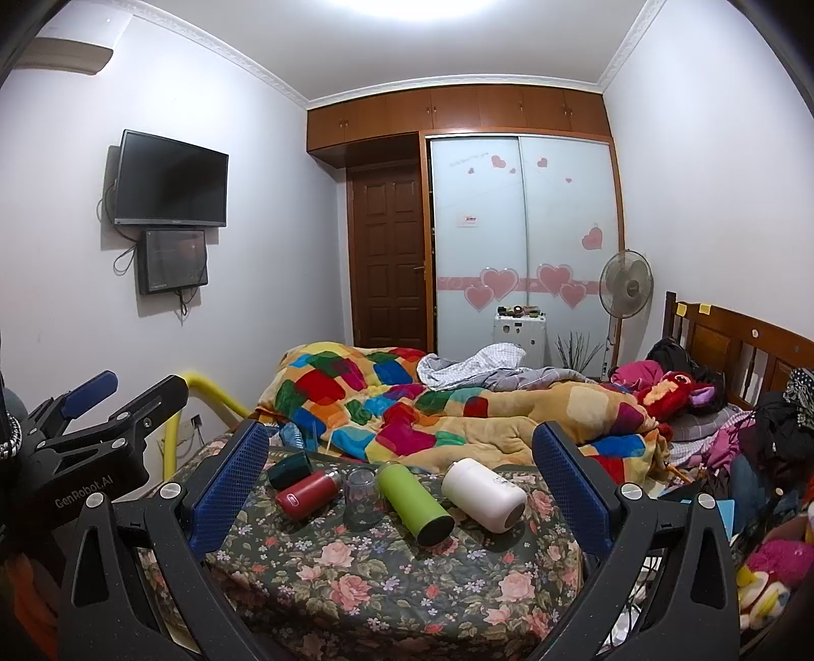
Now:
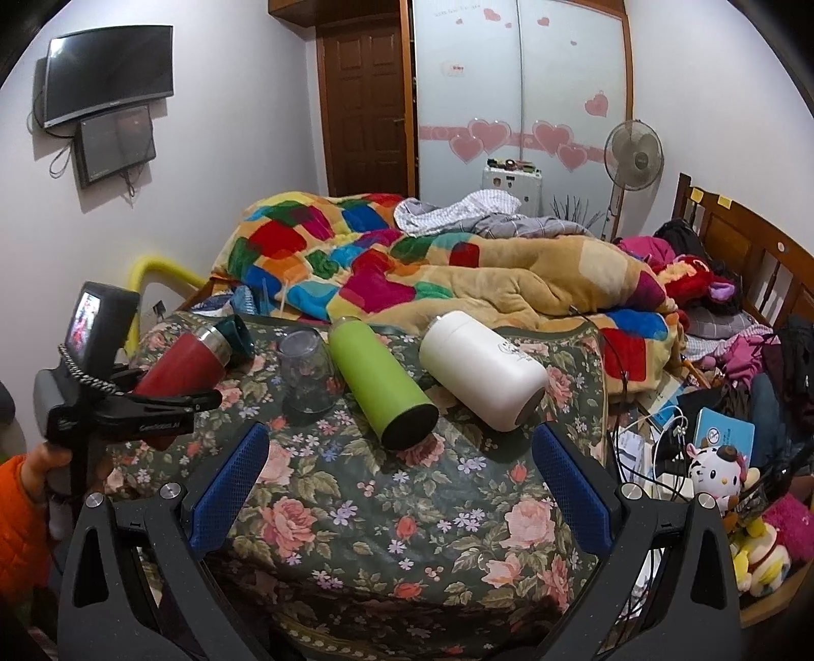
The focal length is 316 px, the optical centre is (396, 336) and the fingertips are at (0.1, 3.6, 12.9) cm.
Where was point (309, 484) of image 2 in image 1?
[365, 566]
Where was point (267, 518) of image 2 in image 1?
[335, 587]
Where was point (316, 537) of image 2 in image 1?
[371, 598]
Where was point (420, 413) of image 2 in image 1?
[443, 520]
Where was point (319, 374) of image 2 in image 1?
[370, 499]
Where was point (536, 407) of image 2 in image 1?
[521, 516]
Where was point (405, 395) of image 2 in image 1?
[432, 511]
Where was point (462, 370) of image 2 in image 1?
[469, 496]
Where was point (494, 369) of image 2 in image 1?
[490, 494]
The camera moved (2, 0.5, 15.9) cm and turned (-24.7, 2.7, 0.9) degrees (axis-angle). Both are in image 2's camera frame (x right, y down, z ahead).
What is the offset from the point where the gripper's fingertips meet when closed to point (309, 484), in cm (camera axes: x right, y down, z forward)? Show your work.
Match in image 1: (365, 566)
Lens distortion: too large to triangulate
Estimated depth ≈ 28.9 cm
Right of the camera ≈ -9.0 cm
Down from the camera ≈ 15.2 cm
Offset = (right, down, depth) - fingertips = (-9.0, 15.2, 28.9) - (0.1, 3.6, 12.9) = (-9.1, 11.6, 16.0) cm
Between the fingers? no
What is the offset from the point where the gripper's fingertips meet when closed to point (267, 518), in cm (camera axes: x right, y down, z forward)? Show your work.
Match in image 1: (335, 587)
Lens distortion: too large to triangulate
Estimated depth ≈ 25.8 cm
Right of the camera ≈ -12.9 cm
Down from the camera ≈ 18.3 cm
Offset = (right, down, depth) - fingertips = (-12.9, 18.3, 25.8) - (0.1, 3.6, 12.9) = (-13.0, 14.7, 12.9) cm
Between the fingers? no
